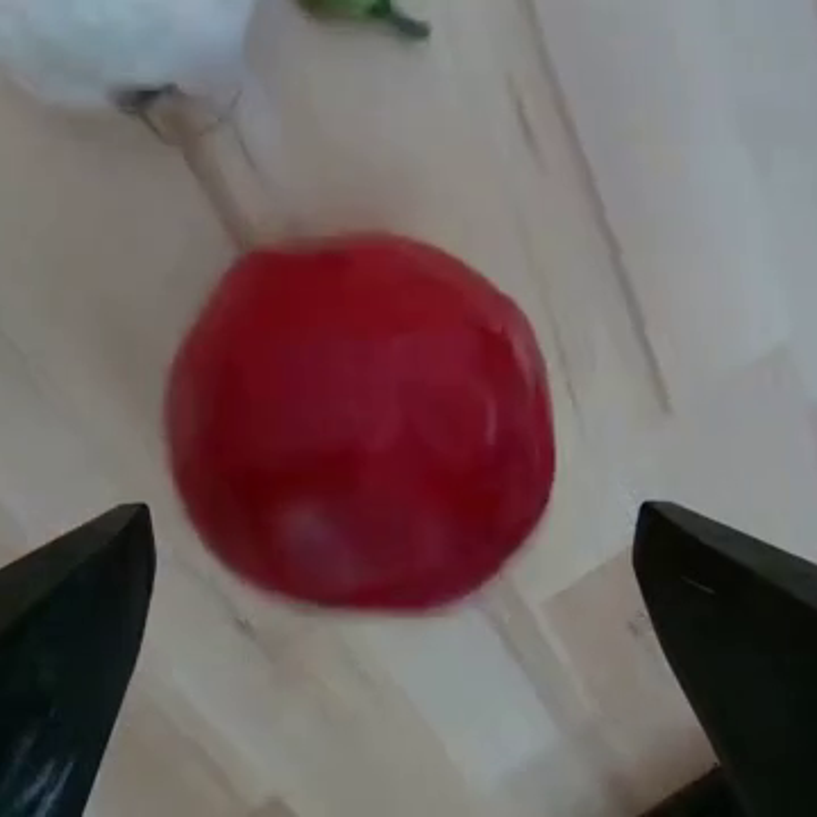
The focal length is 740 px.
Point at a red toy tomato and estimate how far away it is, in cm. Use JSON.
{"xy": [359, 439], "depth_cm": 10.5}
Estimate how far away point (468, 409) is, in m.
0.108
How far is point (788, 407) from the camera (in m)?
0.194
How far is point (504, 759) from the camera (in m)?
0.216
